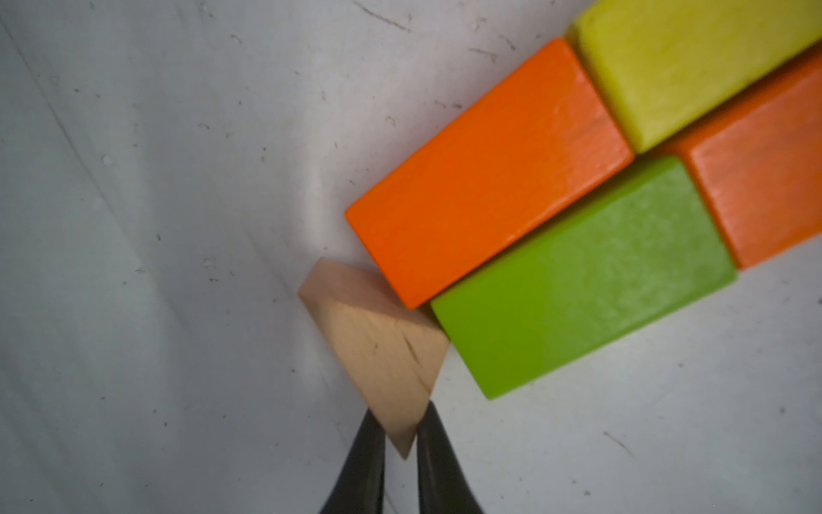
To center the yellow block at pixel (669, 56) on the tool axis, the gripper moves 5.2 cm right and 9.5 cm up.
To center the orange block at pixel (535, 145) on the tool axis, the gripper moves 2.8 cm right and 7.9 cm up.
Looking through the camera, the yellow block at pixel (669, 56) is about 5.6 cm away.
The distance from the camera to the orange block at pixel (535, 145) is 6.3 cm.
